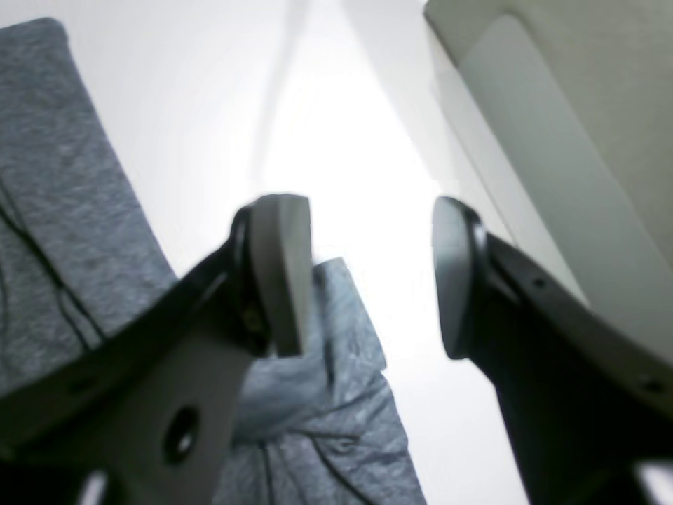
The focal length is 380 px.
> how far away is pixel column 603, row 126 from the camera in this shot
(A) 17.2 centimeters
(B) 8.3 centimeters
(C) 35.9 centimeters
(C)
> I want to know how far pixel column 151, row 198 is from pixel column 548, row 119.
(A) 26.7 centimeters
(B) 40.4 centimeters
(B)
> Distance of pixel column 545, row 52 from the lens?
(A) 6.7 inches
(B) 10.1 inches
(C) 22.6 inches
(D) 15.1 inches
(D)
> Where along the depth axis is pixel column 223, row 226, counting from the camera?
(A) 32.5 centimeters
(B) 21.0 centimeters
(A)
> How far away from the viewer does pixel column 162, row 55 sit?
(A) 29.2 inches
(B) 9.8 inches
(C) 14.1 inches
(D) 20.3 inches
(C)
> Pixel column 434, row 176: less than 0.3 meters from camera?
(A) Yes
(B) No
(B)
